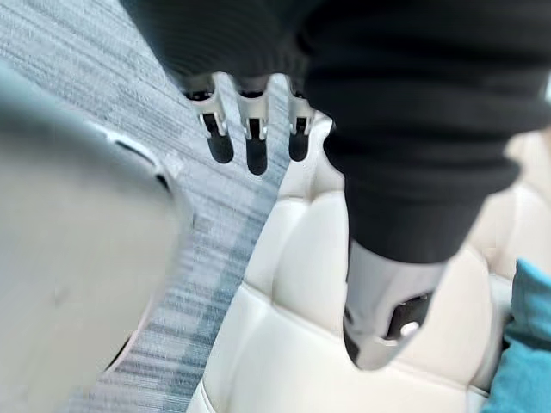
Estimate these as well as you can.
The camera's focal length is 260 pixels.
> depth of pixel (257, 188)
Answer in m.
0.628 m
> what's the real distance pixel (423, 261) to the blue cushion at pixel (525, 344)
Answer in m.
0.491 m
